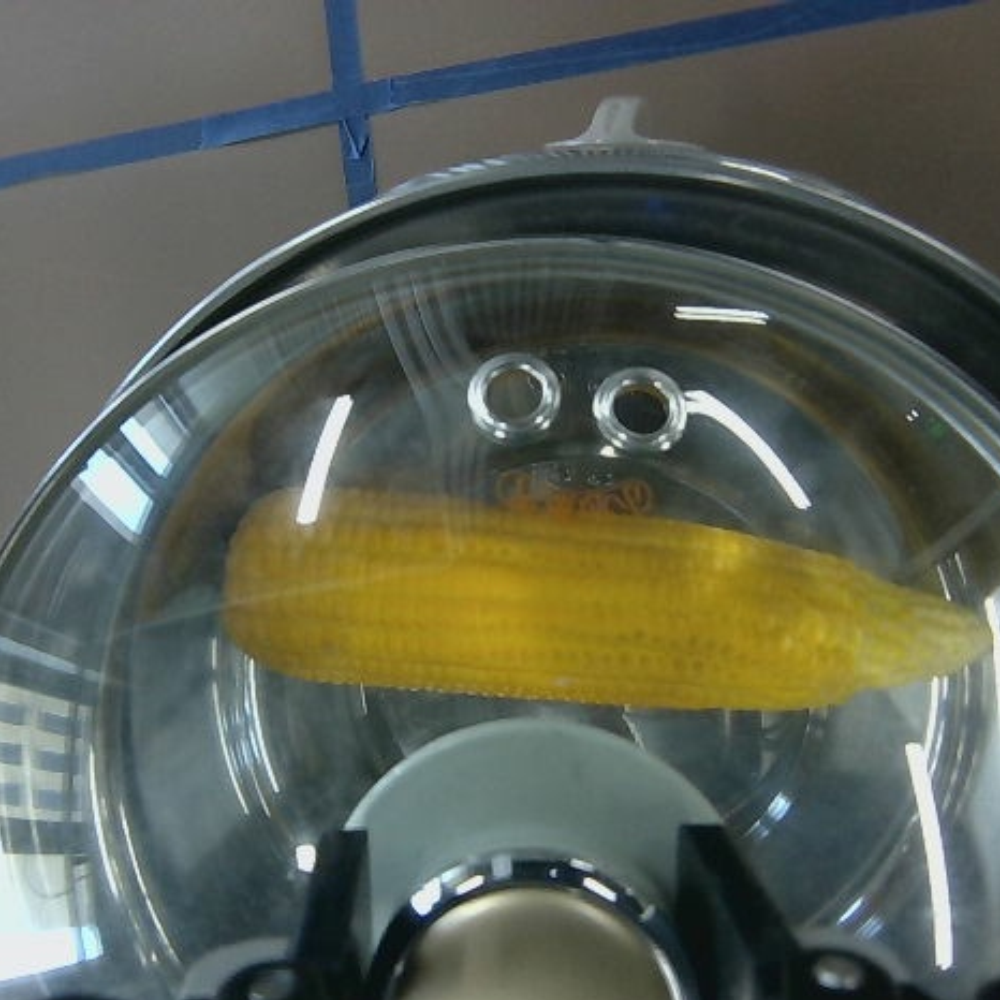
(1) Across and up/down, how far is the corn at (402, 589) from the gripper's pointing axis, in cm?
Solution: The alignment correction needed for the corn at (402, 589) in the end effector's frame is 2.3 centimetres left and 3.5 centimetres up.
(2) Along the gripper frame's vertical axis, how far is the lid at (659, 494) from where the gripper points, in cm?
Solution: The gripper's vertical error to the lid at (659, 494), expressed in its own frame, is 5.6 centimetres up.
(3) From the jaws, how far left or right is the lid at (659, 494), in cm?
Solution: The left/right gap between the gripper fingers and the lid at (659, 494) measures 3.9 centimetres right.
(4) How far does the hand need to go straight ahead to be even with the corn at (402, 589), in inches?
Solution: Depth-wise, along the approach, the corn at (402, 589) lies in front of the fingers by 2.8 inches.
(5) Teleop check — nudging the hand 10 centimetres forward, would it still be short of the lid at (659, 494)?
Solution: No.
